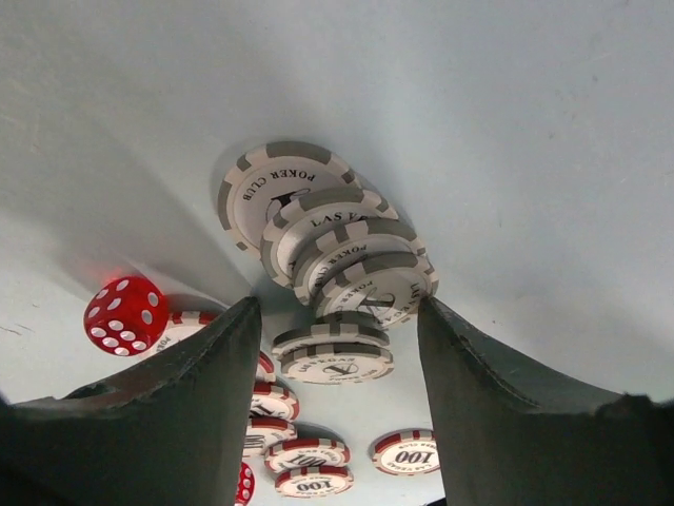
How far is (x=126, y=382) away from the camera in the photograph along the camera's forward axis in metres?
0.083

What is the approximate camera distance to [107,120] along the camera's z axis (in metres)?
0.107

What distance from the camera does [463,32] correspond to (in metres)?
0.098

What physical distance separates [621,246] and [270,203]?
0.109 metres

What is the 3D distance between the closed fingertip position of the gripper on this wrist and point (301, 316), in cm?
1.4

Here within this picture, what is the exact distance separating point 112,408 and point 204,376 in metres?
0.027

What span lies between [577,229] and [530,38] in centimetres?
6.1

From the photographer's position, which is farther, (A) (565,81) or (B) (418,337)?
(B) (418,337)

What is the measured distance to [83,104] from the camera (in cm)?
10.5

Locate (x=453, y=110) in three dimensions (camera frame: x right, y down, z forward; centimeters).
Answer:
(2.8, -3.4, 10.9)

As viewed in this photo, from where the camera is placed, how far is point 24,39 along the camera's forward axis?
9.5 cm

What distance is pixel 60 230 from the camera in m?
0.127

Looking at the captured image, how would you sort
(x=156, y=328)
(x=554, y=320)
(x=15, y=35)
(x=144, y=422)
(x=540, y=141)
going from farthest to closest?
(x=554, y=320) > (x=156, y=328) > (x=540, y=141) > (x=15, y=35) > (x=144, y=422)

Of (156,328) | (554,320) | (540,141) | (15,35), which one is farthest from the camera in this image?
(554,320)

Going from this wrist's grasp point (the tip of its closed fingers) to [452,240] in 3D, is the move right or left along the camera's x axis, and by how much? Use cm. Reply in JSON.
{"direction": "right", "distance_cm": 3.4}

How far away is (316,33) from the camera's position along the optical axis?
0.097 meters

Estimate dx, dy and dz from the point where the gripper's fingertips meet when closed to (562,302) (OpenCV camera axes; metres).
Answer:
(0.078, -0.001, 0.006)

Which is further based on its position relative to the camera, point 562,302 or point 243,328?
point 562,302

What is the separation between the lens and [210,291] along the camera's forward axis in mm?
145

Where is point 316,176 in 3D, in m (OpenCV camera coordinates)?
(-0.005, -0.019, 0.115)

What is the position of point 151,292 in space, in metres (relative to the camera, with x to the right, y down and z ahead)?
(-0.057, 0.012, 0.139)

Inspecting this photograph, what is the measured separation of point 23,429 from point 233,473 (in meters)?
0.078

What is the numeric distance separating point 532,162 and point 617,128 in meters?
0.022

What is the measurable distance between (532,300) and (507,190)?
4.9 cm

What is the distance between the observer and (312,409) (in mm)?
191

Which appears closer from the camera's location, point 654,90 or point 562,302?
point 654,90

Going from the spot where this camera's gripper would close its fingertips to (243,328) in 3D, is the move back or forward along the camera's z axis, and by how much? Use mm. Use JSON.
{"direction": "back", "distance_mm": 27}
